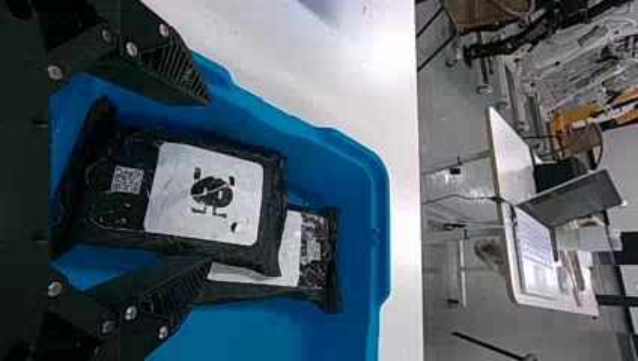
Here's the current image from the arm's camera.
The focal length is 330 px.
Operator: Work out how far the spot at [471, 131] is from the camera's viewpoint. Roughly is fine. Tell me briefly.
Robot: About 2.9 metres from the camera.
Operator: How much distance separates the camera from the spot at [470, 343]? Roughly is fine. Tell me briefly.
Robot: Close to 2.1 metres.
Operator: Work out how far the spot at [540, 72] is from the camera's viewpoint. Roughly is fine. Tell me briefly.
Robot: 4.3 metres from the camera.
